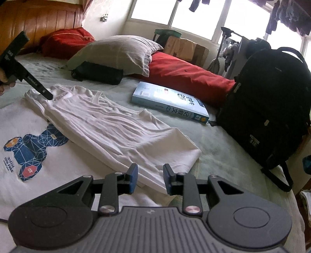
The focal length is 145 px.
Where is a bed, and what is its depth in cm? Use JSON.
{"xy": [223, 156], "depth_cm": 33.1}
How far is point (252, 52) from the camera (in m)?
1.104
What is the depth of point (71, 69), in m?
0.574
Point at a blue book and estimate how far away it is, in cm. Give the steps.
Pixel: (171, 103)
Opposite edges: (134, 90), (208, 114)
Apparent span = √((208 - 134)² + (114 - 90)²) = 78 px
Actual span ≈ 26.0 cm
Distance from the camera = focal length · actual span / apparent span = 145 · 26.0 / 78 = 48.3 cm
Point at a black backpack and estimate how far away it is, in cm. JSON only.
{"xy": [268, 109], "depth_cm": 34.5}
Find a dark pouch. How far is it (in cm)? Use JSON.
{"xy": [97, 73], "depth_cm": 52.0}
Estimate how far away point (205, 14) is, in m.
1.622
